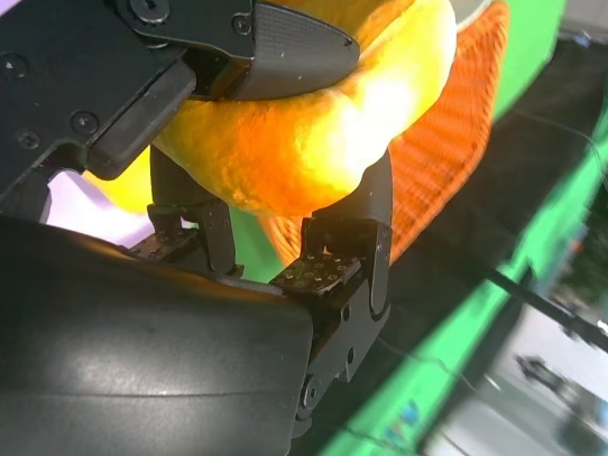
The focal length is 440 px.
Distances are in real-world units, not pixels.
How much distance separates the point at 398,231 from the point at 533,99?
0.857m

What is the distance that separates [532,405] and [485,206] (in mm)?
892

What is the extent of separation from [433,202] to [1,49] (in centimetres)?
42.4

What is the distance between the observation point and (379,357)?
2.760 feet

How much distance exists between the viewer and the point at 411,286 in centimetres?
90.9

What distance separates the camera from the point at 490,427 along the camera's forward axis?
153.1cm

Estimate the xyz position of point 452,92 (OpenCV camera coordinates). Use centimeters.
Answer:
(14.7, -13.4, 42.1)

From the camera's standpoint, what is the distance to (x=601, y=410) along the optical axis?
4.079 feet

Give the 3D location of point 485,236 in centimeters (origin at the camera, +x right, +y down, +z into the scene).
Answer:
(39.0, 1.9, 92.9)

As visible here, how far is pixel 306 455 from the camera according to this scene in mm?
776

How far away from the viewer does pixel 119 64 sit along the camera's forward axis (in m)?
0.067

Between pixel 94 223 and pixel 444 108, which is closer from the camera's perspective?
pixel 94 223

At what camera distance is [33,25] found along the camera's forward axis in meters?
0.062

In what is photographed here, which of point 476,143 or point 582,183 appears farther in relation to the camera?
point 582,183

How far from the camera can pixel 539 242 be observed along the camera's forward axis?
3.493 ft

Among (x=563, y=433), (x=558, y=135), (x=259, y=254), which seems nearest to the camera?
(x=259, y=254)

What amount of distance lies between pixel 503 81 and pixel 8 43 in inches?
27.55
